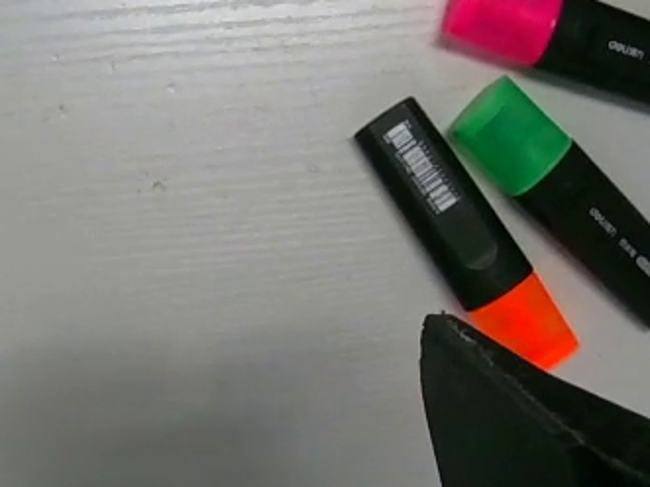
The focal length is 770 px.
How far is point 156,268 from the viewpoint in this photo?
0.268 metres

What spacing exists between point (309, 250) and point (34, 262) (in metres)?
0.097

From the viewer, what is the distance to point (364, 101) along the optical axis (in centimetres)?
27.0

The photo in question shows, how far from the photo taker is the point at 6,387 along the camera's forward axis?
26.7cm

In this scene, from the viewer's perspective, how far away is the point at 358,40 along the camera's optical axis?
0.267m

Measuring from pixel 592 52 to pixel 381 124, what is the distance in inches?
2.82

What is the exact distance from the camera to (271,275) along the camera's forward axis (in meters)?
0.274

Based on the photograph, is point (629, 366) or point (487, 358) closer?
point (487, 358)

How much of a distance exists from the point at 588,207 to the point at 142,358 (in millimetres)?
162

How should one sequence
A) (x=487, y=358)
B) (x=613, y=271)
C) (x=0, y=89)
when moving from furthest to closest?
(x=613, y=271) > (x=0, y=89) > (x=487, y=358)

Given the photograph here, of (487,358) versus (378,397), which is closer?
(487,358)

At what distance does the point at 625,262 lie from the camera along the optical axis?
10.82 inches

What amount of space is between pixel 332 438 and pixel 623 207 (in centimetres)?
12.9

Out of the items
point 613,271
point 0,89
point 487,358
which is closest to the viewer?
point 487,358

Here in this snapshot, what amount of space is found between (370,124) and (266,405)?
0.349 ft

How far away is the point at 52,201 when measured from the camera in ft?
0.855

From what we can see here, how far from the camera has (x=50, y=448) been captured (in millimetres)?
272

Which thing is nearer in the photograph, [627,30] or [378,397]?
[627,30]

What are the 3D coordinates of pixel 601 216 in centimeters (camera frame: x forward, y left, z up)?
(27.0, -9.2, 0.9)

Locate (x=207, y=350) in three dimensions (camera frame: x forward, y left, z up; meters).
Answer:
(0.274, 0.043, -0.038)

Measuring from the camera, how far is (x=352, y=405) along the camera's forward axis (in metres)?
0.284

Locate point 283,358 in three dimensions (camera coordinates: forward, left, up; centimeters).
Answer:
(27.8, 1.5, -4.1)

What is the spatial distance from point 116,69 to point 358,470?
16.8 cm
